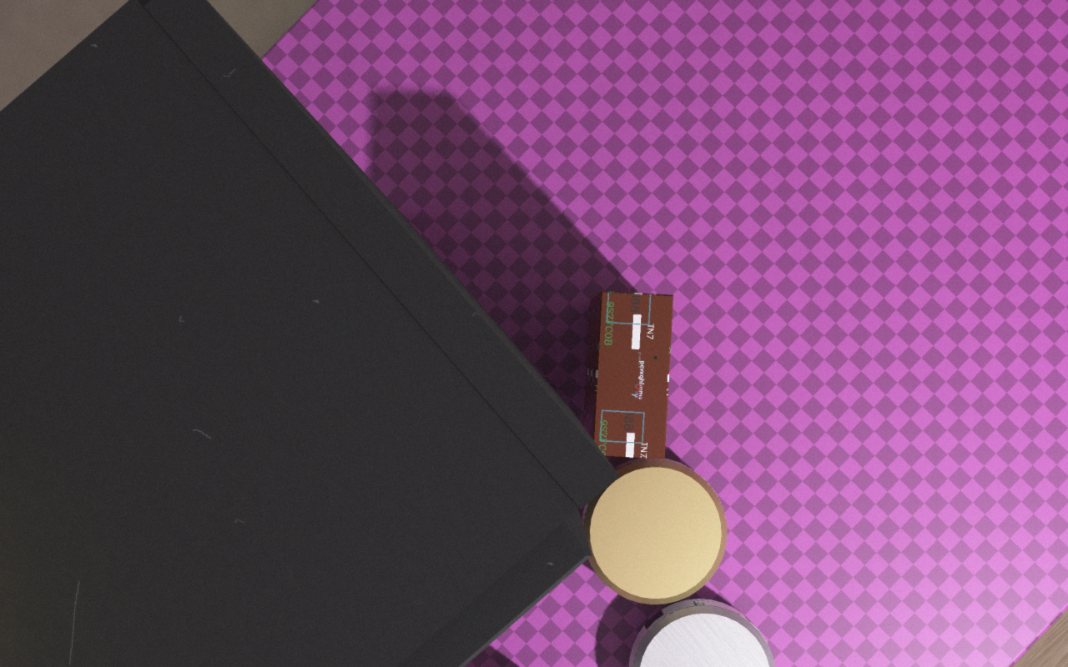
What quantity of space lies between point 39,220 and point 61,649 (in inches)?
3.94

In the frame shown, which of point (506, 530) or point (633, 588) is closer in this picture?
point (506, 530)

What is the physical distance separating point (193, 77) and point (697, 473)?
0.611m

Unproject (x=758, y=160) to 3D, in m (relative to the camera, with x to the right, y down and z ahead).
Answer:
(0.137, -0.105, 0.976)

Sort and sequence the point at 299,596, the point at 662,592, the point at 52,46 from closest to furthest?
the point at 299,596 → the point at 662,592 → the point at 52,46

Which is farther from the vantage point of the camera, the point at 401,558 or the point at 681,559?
the point at 681,559

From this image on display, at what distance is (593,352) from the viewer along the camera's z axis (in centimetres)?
86.6

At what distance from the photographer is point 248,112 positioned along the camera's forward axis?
1.225 feet

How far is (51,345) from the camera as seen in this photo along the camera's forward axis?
373mm

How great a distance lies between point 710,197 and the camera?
3.200ft

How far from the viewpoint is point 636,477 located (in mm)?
938

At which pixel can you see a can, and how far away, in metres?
(656, 531), 0.937 metres

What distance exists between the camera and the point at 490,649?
971mm

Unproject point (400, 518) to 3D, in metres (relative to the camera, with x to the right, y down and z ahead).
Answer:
(-0.031, 0.043, 0.372)

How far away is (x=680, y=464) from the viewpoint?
0.942 metres

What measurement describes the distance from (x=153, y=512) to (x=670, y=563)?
1.956ft

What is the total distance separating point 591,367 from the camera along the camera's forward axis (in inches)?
34.56

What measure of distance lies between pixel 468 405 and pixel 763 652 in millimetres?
607
